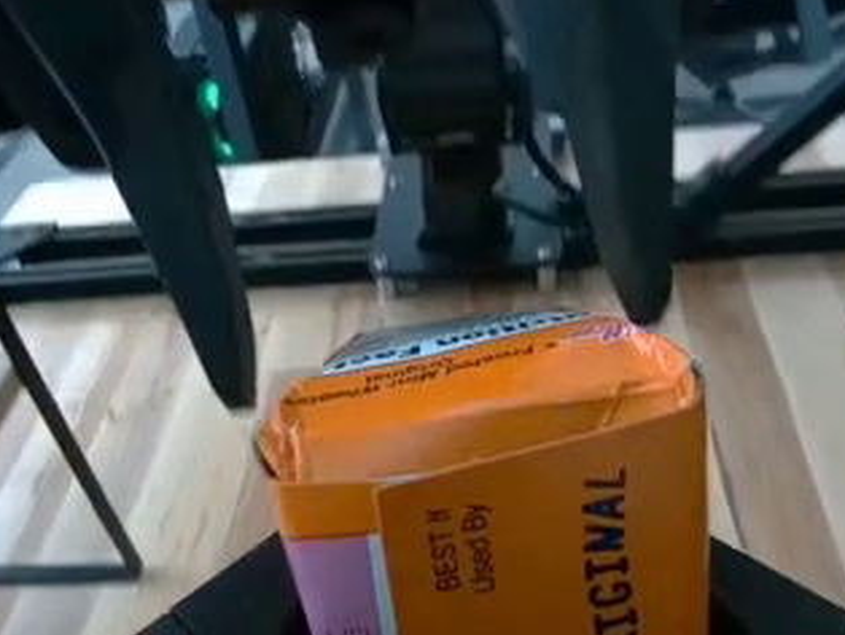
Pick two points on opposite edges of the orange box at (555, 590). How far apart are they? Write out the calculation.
Real size ≈ 3.4 cm
Endpoints: (302, 594), (705, 589)
Apparent size = √((705 − 302)² + (594 − 589)²) = 403 px
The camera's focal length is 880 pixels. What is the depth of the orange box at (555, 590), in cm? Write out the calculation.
Depth = focal length × real size ÷ apparent size = 880 × 3.4 ÷ 403 = 7.4 cm
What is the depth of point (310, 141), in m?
2.118
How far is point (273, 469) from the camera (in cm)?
7.4
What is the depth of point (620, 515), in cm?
7.1
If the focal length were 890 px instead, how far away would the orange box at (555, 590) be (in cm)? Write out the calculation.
Depth = focal length × real size ÷ apparent size = 890 × 3.4 ÷ 403 = 7.5 cm
